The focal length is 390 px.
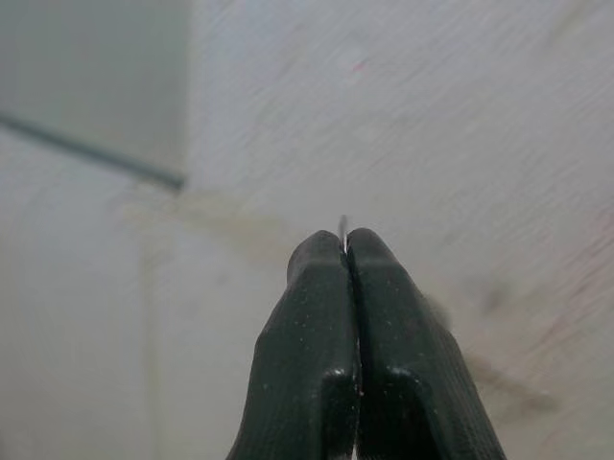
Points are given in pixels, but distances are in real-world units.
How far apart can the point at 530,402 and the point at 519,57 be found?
159 mm

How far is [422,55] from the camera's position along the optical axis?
15.4 cm

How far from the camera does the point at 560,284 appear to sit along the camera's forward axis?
6.50 inches

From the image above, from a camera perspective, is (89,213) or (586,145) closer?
(586,145)

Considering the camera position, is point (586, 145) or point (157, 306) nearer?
point (586, 145)

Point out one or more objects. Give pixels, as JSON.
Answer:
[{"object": "keys", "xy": [343, 225]}]

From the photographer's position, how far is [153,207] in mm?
250

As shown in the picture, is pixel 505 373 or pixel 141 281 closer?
pixel 505 373

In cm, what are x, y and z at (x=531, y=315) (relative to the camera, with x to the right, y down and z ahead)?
(10.2, 4.1, 17.5)

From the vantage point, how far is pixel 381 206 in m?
0.185

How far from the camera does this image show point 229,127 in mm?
203

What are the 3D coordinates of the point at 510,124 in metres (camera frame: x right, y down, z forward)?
(0.079, -0.040, 0.151)

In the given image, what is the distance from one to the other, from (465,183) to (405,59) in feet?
0.189

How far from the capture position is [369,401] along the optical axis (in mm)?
61

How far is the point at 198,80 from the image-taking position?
19.9cm

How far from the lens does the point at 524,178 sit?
156 millimetres

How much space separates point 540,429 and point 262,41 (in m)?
0.232

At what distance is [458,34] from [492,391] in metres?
0.168
